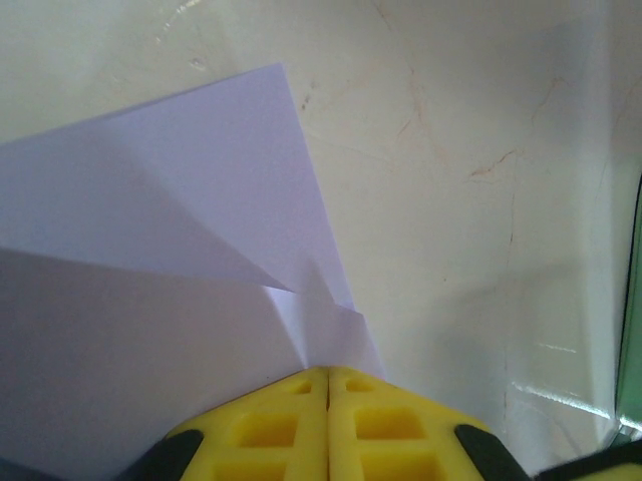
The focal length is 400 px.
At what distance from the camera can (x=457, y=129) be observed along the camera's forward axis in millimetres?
126

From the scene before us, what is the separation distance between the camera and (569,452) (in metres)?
0.267

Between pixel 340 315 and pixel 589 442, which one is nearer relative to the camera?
pixel 340 315

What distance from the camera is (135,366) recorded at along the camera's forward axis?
0.216 ft

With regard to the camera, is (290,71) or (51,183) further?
(290,71)

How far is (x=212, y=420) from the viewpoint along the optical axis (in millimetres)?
67

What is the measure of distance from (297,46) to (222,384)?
0.230 feet

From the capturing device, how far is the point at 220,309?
0.248 ft

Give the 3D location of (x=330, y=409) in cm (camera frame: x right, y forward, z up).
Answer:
(0.2, 7.0, -3.0)

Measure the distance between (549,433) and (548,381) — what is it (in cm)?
3.8

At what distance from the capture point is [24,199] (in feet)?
0.175

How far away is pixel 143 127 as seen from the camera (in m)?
0.063

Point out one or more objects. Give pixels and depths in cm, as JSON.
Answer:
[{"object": "paper", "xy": [202, 180], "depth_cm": 7.0}]

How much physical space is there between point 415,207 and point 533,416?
6.40 inches

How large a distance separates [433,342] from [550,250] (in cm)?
10.5

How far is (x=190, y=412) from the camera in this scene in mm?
74

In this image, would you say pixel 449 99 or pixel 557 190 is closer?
pixel 449 99

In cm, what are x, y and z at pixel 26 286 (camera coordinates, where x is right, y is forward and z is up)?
(-4.1, 5.5, -0.6)
